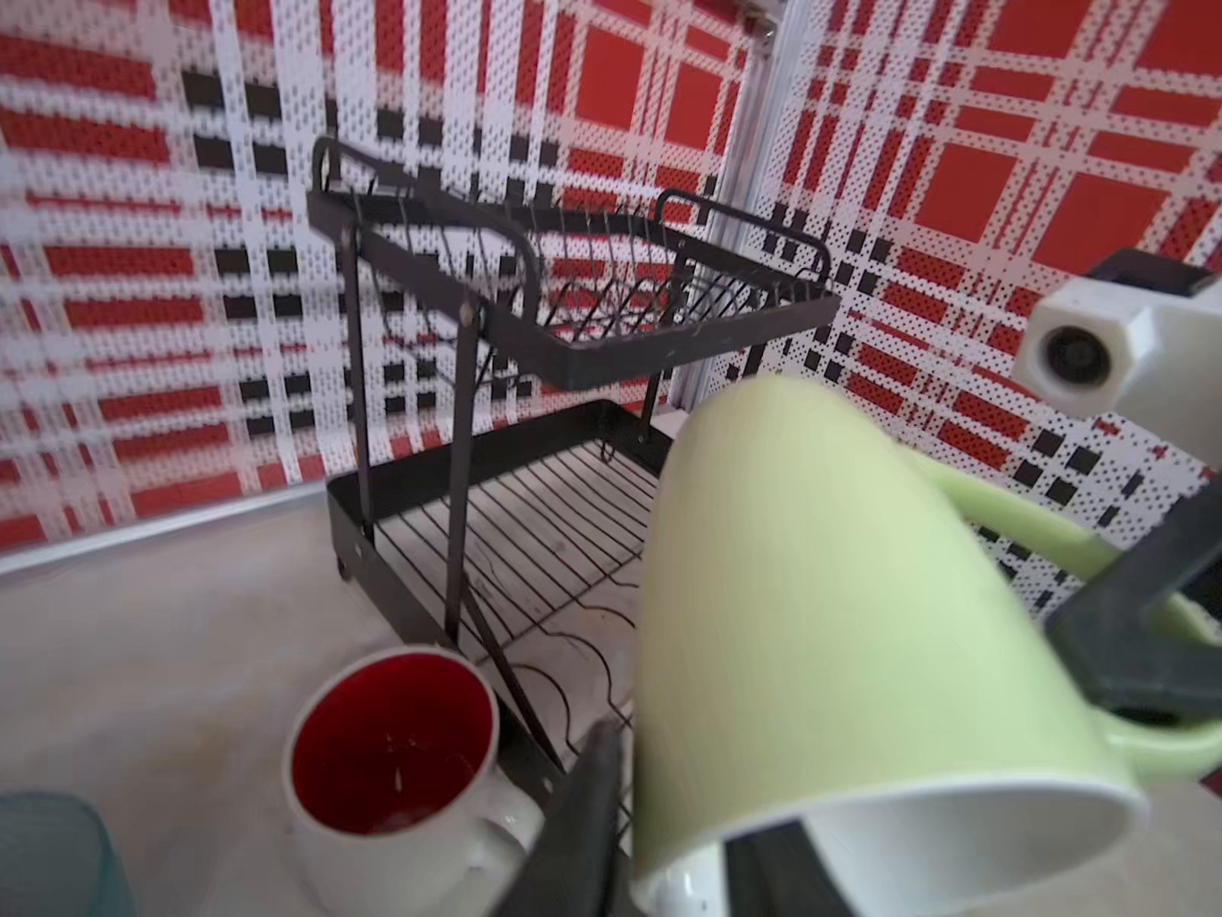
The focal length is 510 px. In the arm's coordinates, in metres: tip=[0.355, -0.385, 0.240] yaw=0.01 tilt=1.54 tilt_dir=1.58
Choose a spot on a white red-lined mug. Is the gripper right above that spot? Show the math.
White red-lined mug: pixel (395, 746)
Where the gripper would land: below the picture
Error right in the picture ≈ -0.102 m
Error up in the picture ≈ 0.113 m
Picture right, in the arm's axes = (cos(yaw), sin(yaw)) = (cos(0.01), sin(0.01)) = (1.000, 0.010)
Picture up, in the arm's axes = (-sin(yaw), cos(yaw)) = (-0.010, 1.000)
Move = error right · picture right + error up · picture up = -0.102 · (1.000, 0.010) + 0.113 · (-0.010, 1.000) = (-0.103, 0.112) m
Target = tip + move = (0.355, -0.385) + (-0.103, 0.112) = (0.252, -0.273) m
Distance to move = √((-0.103)² + 0.112²) = 0.152 m
Lined up (within 0.02 m)? 0.152 ≥ 0.02, so no
